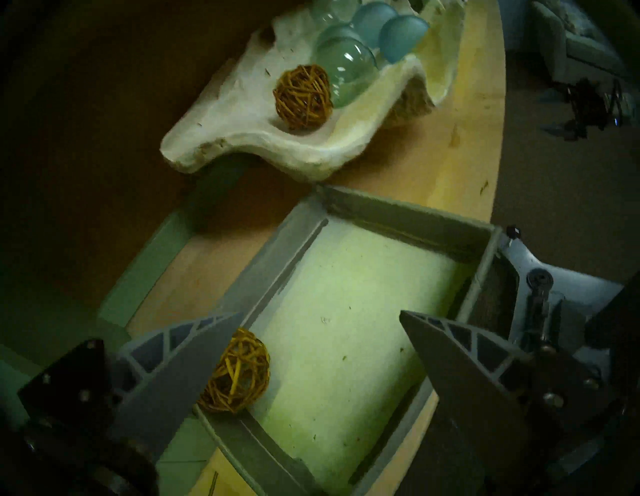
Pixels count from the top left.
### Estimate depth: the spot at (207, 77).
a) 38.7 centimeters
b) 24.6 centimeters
a)

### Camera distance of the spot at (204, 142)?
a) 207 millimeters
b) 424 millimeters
a)

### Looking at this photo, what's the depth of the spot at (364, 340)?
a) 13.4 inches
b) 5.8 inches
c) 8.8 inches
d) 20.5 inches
c)

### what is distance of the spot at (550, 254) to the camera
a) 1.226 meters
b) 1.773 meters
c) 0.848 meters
c)

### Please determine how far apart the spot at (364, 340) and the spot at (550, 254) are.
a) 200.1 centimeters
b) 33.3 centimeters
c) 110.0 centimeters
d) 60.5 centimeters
c)

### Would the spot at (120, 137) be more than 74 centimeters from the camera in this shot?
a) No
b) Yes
a)

